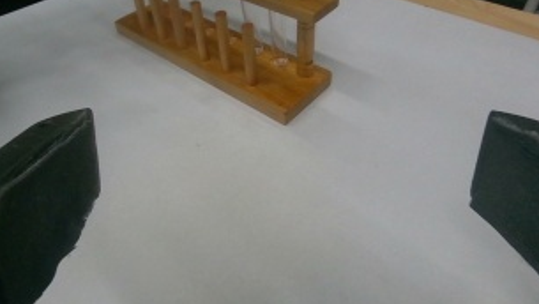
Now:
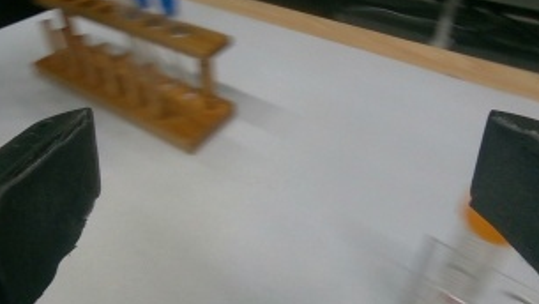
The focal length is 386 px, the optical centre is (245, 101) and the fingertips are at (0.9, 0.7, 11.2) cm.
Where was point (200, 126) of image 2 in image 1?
[295, 95]
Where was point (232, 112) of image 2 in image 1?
[329, 80]
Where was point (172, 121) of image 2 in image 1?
[264, 87]
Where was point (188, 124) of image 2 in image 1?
[281, 92]
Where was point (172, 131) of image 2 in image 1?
[265, 99]
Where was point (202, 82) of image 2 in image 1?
[298, 46]
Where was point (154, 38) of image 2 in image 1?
out of view
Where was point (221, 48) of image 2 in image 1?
[326, 9]
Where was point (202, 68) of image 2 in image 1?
[300, 31]
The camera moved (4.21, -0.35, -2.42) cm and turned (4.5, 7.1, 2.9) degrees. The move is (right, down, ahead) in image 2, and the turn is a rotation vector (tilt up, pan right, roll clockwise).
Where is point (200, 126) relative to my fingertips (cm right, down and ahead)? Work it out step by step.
Same point in image 1: (295, 95)
Lens distortion: small
Corrected for the turn = (295, 95) rotated by (-4.5, -7.1, -2.9) degrees = (247, 124)
Parallax in x = 247 - 200 = 47 px
Pixels from centre = 247 - 245 = 2 px
Depth = (focal length * move right - pixels from centre * move ahead) / parallax = (386 * 4.21 - 2 * (-2.42)) / 47 = (1625.06 - (-4.84)) / 47 = 1629.9 / 47 = 34.7 cm
Right of the camera = (x - centre x) * depth / focal length = (200 - 245) * 34.7 / 386 = -4.0 cm
Down from the camera = (y - centre y) * depth / focal length = (126 - 101) * 34.7 / 386 = 2.2 cm
From the fingertips = (right, down, depth) - fingertips = (-4.0, 2.2, 34.7) - (0.9, 0.7, 11.2) = (-4.9, 1.5, 23.5) cm
Between the fingers? no
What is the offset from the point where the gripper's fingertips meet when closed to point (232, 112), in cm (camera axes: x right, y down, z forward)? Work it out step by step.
Same point in image 1: (329, 80)
Lens distortion: small
Corrected for the turn = (329, 80) rotated by (-4.5, -7.1, -2.9) degrees = (280, 108)
Parallax in x = 280 - 232 = 48 px
Pixels from centre = 280 - 245 = 35 px
Depth = (focal length * move right - pixels from centre * move ahead) / parallax = (386 * 4.21 - 35 * (-2.42)) / 48 = (1625.06 - (-84.7)) / 48 = 1709.76 / 48 = 35.6 cm
Right of the camera = (x - centre x) * depth / focal length = (232 - 245) * 35.6 / 386 = -1.2 cm
Down from the camera = (y - centre y) * depth / focal length = (112 - 101) * 35.6 / 386 = 1.0 cm
From the fingertips = (right, down, depth) - fingertips = (-1.2, 1.0, 35.6) - (0.9, 0.7, 11.2) = (-2.1, 0.3, 24.4) cm
Between the fingers? no
